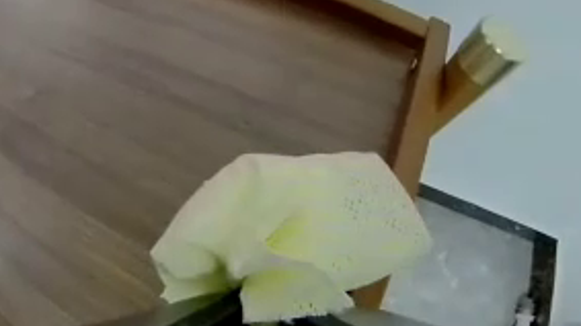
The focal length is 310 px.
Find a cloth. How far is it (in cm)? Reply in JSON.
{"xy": [306, 230], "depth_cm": 10.1}
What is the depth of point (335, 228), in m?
0.10
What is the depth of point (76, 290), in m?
0.11
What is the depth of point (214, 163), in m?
0.13
